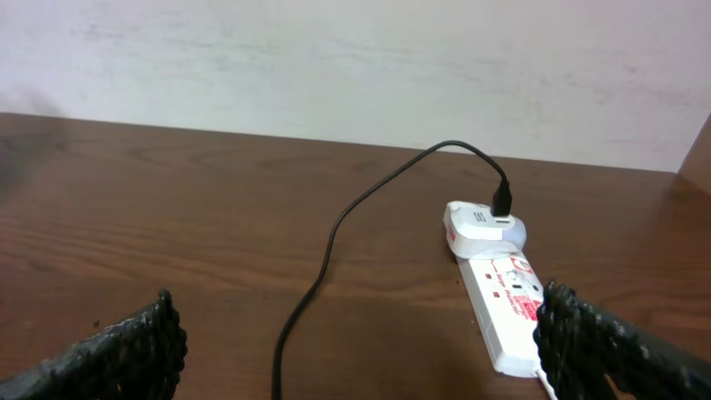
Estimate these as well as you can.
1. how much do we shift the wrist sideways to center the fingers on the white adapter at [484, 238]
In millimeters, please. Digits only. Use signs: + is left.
-118
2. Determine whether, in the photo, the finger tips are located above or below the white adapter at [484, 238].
below
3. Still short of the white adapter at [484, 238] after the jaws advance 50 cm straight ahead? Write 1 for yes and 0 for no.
0
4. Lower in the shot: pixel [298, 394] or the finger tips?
pixel [298, 394]
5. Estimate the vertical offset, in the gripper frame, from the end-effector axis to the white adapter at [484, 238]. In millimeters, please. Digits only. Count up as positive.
-96
